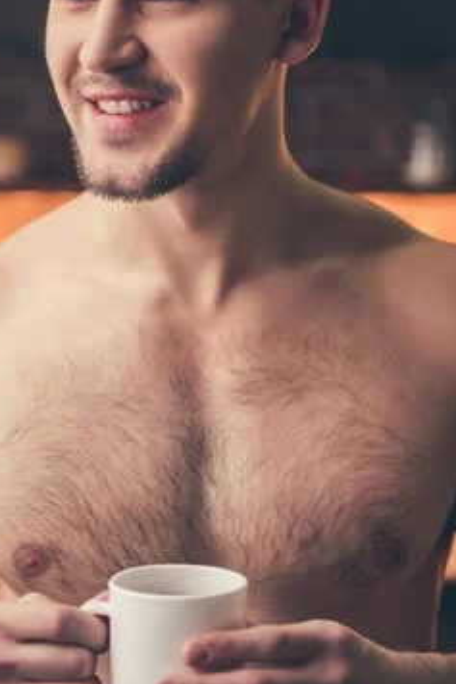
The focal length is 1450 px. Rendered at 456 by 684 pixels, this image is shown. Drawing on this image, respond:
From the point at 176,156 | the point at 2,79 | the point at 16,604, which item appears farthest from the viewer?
the point at 2,79

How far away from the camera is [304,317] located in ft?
4.74

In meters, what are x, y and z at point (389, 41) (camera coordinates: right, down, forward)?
(0.37, -0.69, 3.30)

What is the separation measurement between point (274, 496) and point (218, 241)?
28 cm

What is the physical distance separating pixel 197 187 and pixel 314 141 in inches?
81.7

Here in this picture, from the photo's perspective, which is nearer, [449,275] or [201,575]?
[201,575]

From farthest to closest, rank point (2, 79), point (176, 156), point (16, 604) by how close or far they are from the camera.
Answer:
point (2, 79)
point (176, 156)
point (16, 604)

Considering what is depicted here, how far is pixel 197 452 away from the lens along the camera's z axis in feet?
4.52

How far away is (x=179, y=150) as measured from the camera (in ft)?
4.26

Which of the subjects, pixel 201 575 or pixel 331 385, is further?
pixel 331 385

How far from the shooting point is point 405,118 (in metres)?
3.55

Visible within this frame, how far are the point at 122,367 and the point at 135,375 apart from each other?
0.05ft

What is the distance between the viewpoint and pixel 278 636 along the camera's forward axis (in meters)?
1.05

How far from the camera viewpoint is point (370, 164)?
3531 millimetres

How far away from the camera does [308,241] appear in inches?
58.9

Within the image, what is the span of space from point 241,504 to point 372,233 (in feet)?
1.13

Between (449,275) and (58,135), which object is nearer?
(449,275)

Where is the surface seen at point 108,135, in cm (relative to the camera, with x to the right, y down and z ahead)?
(-11, -18, 128)

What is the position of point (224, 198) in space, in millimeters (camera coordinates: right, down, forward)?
(-4, -145, 1460)

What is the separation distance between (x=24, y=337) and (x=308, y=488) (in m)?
0.33

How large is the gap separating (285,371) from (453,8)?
214cm

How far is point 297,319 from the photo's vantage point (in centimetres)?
144

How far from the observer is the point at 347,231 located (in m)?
1.52
